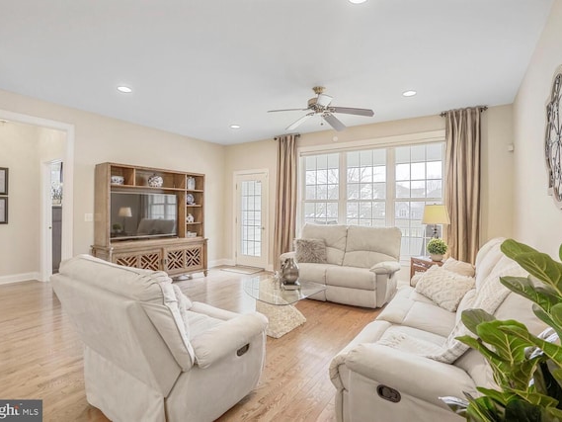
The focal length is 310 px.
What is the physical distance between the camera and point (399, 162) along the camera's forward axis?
196 inches

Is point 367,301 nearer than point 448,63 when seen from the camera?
No

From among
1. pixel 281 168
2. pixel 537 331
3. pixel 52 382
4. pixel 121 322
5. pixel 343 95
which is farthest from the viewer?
pixel 281 168

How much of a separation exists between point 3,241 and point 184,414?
17.8 ft

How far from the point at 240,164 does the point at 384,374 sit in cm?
584

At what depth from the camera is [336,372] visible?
5.49 ft

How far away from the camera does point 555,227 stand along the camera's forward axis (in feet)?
6.88

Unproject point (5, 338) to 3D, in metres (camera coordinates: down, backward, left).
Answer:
(1.23, -3.02, 2.65)

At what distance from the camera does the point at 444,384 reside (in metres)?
1.28

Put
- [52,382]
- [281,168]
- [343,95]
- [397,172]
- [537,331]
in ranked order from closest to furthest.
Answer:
1. [537,331]
2. [52,382]
3. [343,95]
4. [397,172]
5. [281,168]

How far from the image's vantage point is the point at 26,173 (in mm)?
5470

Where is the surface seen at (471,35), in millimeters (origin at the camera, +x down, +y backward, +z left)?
(-1470, -2501, -1596)

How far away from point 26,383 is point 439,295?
3261mm

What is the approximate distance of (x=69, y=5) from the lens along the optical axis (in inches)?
89.5

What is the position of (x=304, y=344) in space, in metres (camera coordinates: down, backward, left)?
(1.27, -2.91, -0.23)

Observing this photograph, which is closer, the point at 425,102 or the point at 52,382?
the point at 52,382

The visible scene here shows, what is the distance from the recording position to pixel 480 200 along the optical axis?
4239mm

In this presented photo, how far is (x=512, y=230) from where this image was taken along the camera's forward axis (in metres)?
4.01

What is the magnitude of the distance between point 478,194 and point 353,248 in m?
1.90

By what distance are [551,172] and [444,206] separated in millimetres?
2029

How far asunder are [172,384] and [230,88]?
3.20m

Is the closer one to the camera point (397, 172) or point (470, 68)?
point (470, 68)

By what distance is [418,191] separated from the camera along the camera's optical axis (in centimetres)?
484
